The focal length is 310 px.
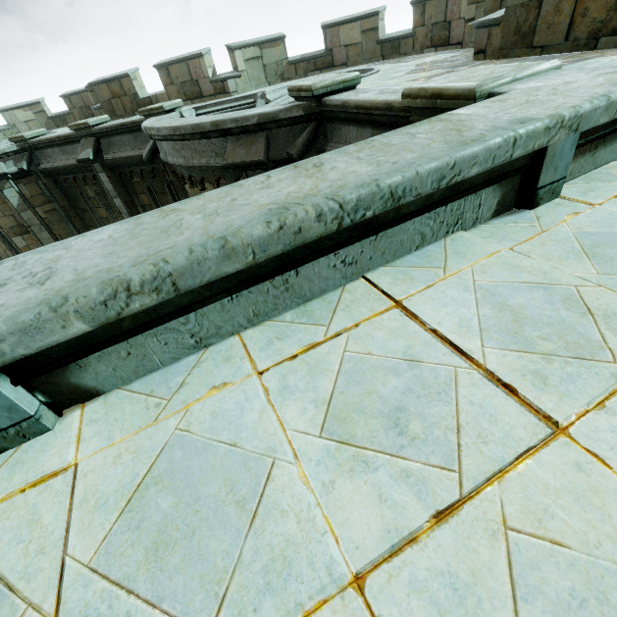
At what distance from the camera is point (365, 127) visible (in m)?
4.63

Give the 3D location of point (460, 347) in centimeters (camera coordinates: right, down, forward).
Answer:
(67, 17, 138)

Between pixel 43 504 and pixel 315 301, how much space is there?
147 cm

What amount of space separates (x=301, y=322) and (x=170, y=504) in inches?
38.6

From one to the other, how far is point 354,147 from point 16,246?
17018 millimetres

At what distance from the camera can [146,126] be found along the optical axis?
7.39 metres

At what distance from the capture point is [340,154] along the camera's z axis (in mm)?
2049

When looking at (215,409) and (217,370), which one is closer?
(215,409)

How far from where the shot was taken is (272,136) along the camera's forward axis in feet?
18.9

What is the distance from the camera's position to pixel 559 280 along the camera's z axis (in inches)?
62.7

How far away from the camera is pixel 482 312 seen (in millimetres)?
1520

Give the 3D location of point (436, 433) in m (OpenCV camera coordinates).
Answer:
(0.46, 0.45, 1.14)

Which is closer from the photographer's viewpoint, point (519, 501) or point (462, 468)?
point (519, 501)

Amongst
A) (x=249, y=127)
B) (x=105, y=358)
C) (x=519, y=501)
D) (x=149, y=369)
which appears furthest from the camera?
(x=249, y=127)

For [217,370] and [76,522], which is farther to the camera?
[217,370]

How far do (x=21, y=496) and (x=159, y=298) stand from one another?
3.09 feet

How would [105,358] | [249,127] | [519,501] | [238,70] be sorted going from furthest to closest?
[238,70] → [249,127] → [105,358] → [519,501]

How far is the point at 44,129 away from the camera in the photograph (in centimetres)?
1187

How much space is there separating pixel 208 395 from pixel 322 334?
24.4 inches

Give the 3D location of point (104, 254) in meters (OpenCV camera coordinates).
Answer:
(-0.96, -0.25, 1.47)

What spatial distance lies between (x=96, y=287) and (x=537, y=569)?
5.48ft

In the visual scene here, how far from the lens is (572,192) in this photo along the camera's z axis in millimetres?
2272

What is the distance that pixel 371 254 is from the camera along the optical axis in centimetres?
189
